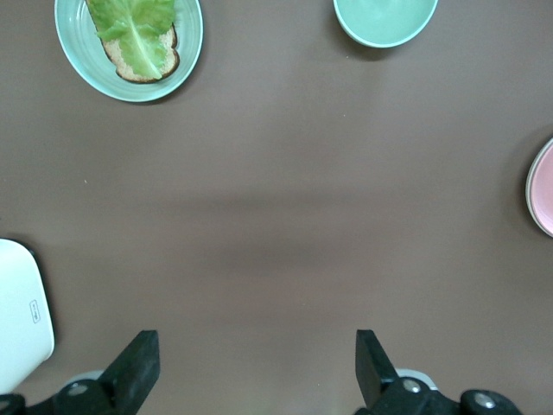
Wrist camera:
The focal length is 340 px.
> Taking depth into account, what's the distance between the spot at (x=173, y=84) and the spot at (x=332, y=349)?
0.516 metres
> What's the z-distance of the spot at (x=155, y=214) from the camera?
0.542 metres
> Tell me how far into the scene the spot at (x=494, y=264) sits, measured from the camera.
0.565 metres
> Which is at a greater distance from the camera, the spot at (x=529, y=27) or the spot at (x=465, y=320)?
The spot at (x=465, y=320)
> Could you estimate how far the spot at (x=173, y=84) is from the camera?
0.481 metres
